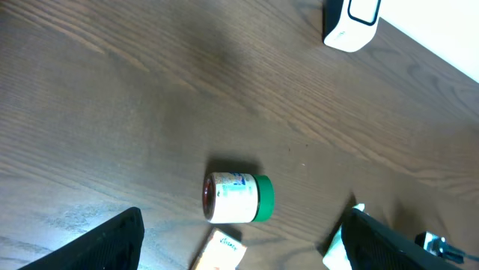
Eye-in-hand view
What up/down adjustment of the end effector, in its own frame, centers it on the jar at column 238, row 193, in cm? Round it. 13 cm down.
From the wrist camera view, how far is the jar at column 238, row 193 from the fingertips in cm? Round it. 22 cm.
